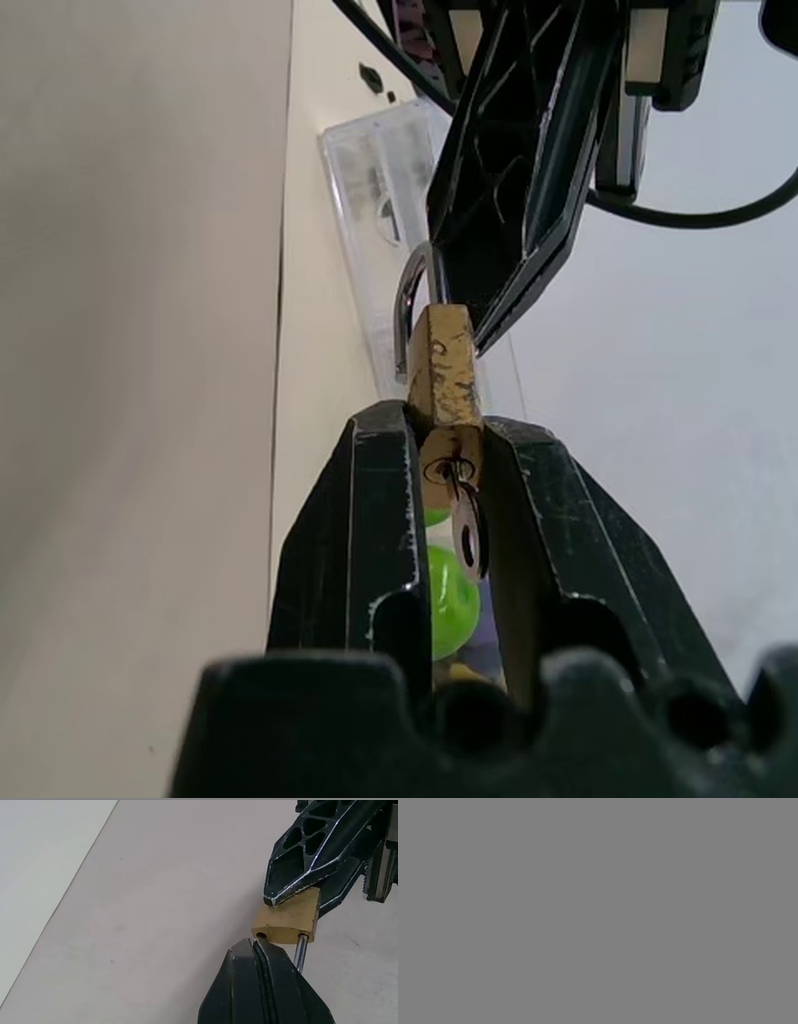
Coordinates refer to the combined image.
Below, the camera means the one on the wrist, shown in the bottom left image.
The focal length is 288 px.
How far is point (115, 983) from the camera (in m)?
0.24
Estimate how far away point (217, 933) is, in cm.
28.3
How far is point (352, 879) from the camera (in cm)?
12.2
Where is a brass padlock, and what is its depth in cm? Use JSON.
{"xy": [289, 922], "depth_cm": 10.7}
